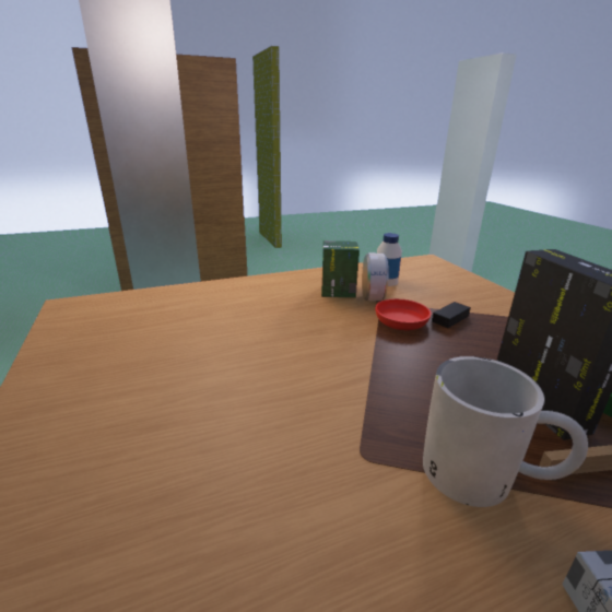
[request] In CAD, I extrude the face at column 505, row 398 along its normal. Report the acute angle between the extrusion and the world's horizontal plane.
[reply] 1°.
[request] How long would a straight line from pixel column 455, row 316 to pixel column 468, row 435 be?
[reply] 34 cm.
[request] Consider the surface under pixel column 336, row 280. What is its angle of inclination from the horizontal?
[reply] 90°.
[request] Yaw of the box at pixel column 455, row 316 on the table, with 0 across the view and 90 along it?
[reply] 41°.
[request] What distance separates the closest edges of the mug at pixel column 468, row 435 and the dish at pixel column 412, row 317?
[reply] 22 cm.
